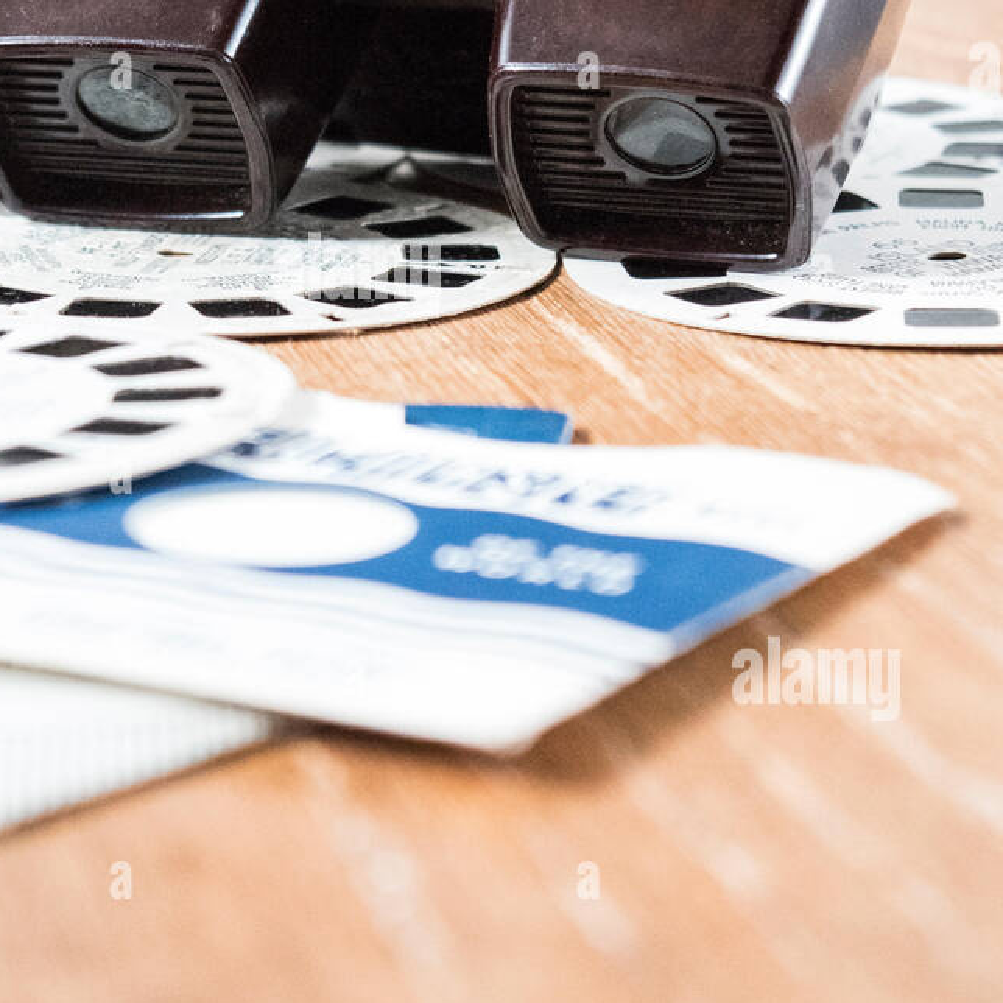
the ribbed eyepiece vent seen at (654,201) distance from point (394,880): 6.4 inches
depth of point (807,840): 11.6 inches
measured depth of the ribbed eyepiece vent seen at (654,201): 17.1 inches
